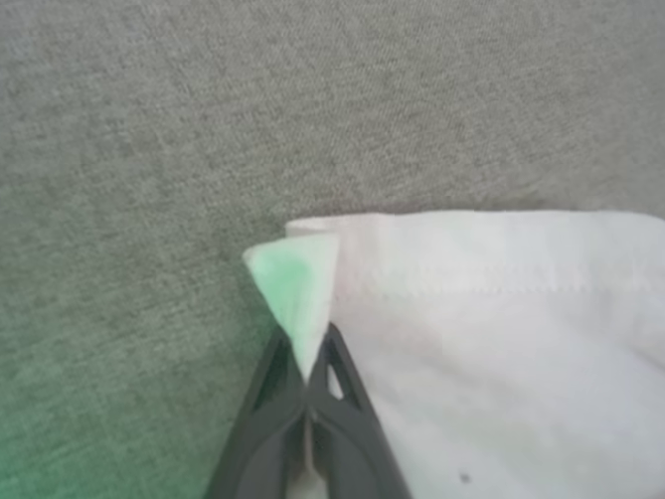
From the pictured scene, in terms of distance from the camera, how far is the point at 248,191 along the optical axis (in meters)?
0.110

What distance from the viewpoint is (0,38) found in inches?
3.87

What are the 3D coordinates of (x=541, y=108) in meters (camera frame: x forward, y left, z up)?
(0.151, -0.064, 0.044)

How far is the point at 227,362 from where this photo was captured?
0.328 ft

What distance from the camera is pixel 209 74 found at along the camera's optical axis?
11.4 centimetres

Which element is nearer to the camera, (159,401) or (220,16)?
(159,401)

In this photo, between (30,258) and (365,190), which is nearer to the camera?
(30,258)

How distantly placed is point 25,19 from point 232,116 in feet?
0.161

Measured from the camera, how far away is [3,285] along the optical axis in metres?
0.089

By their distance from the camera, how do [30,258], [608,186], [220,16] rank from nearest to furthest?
[30,258] → [220,16] → [608,186]

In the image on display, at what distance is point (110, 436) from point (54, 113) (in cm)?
6.7

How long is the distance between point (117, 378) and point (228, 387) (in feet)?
0.071

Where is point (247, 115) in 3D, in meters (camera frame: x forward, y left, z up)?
(0.114, 0.020, 0.032)

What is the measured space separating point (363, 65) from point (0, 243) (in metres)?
0.096

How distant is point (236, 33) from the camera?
11.9 cm

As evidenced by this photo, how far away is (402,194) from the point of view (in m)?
0.125

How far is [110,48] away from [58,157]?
29 millimetres

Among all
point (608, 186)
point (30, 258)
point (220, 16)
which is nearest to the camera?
point (30, 258)

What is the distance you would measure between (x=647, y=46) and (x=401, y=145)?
0.119 meters

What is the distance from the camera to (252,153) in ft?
0.369

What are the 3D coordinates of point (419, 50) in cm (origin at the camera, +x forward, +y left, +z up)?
(13.9, -2.5, 5.7)

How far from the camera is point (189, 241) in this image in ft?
0.337

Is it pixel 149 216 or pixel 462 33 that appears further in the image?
pixel 462 33
